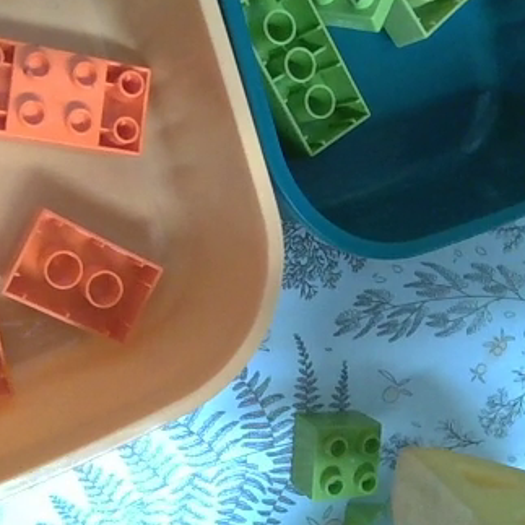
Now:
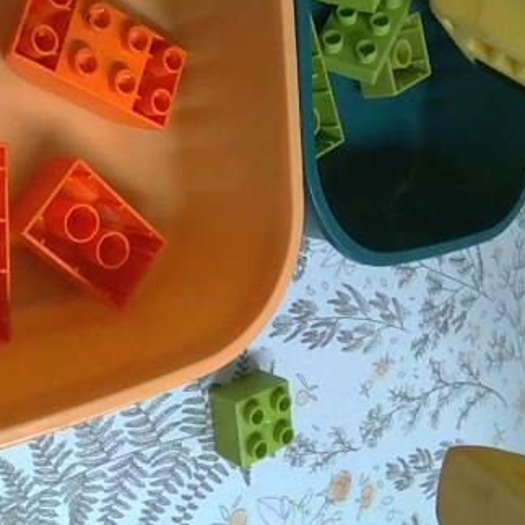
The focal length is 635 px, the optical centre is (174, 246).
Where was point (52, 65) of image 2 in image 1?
[1, 125]
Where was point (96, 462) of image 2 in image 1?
[153, 487]
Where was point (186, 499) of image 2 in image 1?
[264, 515]
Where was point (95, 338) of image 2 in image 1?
[95, 380]
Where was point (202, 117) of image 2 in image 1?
[179, 132]
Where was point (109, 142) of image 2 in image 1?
[97, 176]
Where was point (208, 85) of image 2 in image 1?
[175, 98]
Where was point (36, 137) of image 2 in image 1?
[19, 190]
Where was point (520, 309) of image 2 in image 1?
out of view
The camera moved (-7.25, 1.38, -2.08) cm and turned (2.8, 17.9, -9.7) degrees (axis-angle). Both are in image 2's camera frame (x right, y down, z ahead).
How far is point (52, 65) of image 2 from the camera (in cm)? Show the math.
In image 1: (1, 125)
Lens distortion: small
Without the rotation = (1, 125) rotated by (-2.8, -17.9, 9.7) degrees = (-211, 93)
Shift in x = -211 - 52 = -263 px
Pixels from centre = -211 - 174 = -385 px
Depth = (focal length * move right - pixels from centre * move ahead) / shift = (635 * (-7.25) - (-385) * (-2.08)) / (-263) = (-4603.75 - 800.8) / (-263) = -5404.55 / (-263) = 20.5 cm
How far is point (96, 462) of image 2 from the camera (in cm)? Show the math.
In image 1: (153, 487)
Lens distortion: small
Without the rotation = (153, 487) rotated by (-2.8, -17.9, 9.7) degrees = (-105, 517)
Shift in x = -105 - 96 = -201 px
Pixels from centre = -105 - 174 = -279 px
Depth = (focal length * move right - pixels from centre * move ahead) / shift = (635 * (-7.25) - (-279) * (-2.08)) / (-201) = (-4603.75 - 580.32) / (-201) = -5184.07 / (-201) = 25.8 cm
